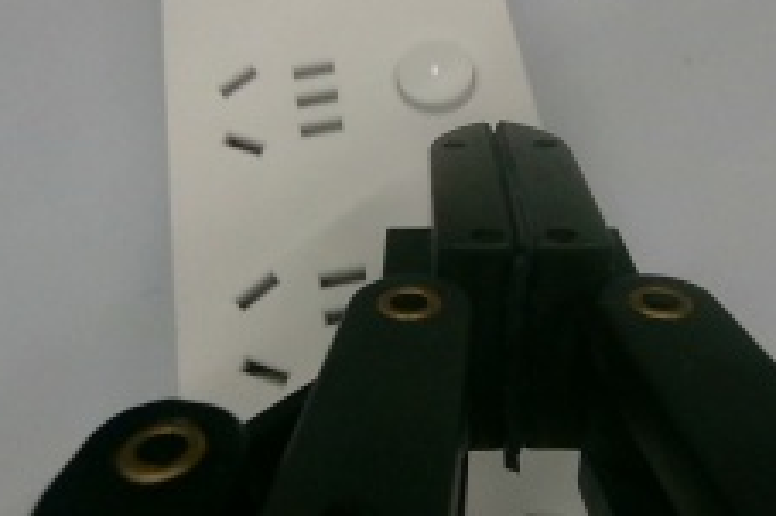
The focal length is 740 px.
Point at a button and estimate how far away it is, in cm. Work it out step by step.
Pixel: (432, 70)
Edges: (398, 76), (473, 76)
Apparent size = 473 - 398 = 75 px
Physical size ~ 1.4 cm
Distance = focal length * physical size / apparent size = 740 * 1.4 / 75 = 13.8 cm
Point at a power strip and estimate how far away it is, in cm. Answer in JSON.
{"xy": [343, 52], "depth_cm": 14.0}
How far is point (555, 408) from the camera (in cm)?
8.7
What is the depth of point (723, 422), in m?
0.062
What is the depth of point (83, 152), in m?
0.172
